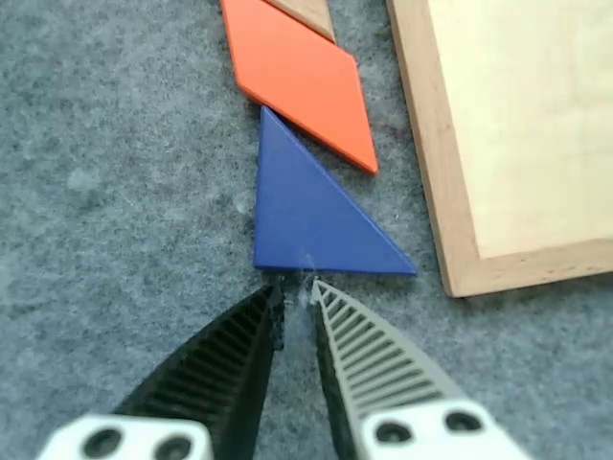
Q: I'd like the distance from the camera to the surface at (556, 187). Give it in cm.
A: I'd say 12.6 centimeters.
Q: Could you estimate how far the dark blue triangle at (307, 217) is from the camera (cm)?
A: About 12.3 centimeters from the camera.
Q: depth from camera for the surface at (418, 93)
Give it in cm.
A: Around 12.4 centimeters.
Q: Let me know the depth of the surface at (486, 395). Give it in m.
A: 0.127 meters from the camera.
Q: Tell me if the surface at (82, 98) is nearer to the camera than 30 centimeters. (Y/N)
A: Y
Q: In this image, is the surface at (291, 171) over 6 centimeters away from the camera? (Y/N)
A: Y
